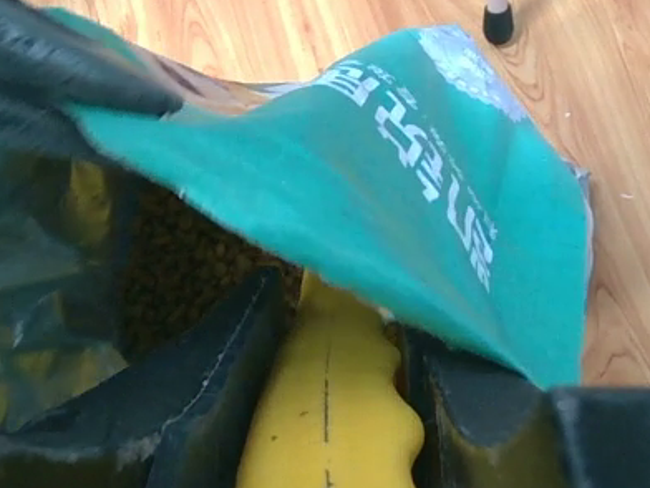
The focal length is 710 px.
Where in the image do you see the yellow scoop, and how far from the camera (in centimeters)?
(335, 473), 7.3 centimeters

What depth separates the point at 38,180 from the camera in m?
0.160

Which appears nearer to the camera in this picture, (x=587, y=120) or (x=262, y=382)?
(x=262, y=382)

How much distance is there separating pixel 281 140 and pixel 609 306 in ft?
1.157

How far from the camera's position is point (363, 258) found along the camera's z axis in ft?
0.319

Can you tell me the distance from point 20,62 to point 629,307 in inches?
15.39

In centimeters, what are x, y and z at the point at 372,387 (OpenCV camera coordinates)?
(0.6, 1.8, 9.2)

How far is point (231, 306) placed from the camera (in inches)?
4.66

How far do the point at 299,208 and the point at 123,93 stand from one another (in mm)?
27

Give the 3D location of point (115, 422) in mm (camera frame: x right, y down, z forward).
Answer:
(-22, 19, 77)

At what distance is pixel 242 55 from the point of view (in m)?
0.530

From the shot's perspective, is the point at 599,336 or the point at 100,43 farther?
the point at 599,336

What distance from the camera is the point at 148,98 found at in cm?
9.5

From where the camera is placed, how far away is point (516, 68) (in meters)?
0.458

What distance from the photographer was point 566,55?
449mm

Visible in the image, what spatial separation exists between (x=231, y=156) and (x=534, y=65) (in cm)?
40.1

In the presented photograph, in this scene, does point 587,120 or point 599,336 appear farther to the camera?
point 587,120

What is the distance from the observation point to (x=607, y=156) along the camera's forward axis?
1.404 feet
